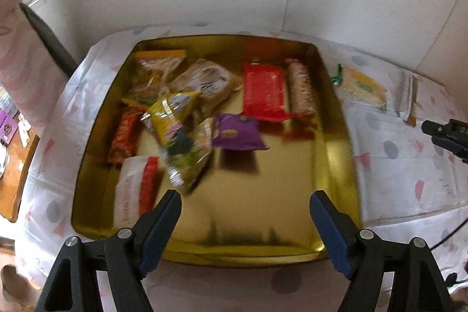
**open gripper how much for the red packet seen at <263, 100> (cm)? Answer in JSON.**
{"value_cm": 5.3}

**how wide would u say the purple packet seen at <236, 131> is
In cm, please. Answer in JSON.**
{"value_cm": 4.6}

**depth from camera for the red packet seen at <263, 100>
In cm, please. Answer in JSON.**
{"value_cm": 25.3}

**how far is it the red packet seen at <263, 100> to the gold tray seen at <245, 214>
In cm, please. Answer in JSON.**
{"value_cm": 14.0}

